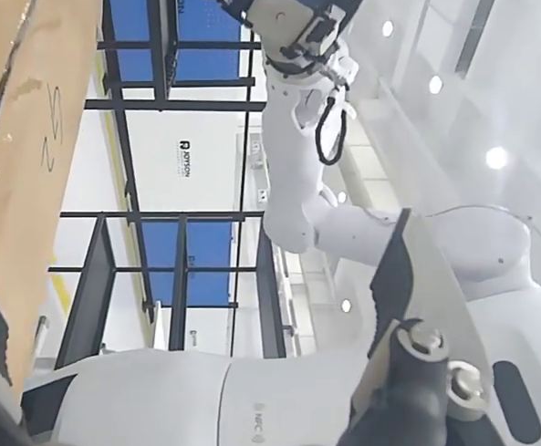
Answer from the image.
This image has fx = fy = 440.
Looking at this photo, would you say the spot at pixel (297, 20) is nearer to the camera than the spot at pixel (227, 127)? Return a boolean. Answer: true
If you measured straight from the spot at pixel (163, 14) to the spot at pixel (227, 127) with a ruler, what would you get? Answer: approx. 2.60 metres
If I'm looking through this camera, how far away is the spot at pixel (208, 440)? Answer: approx. 0.43 metres
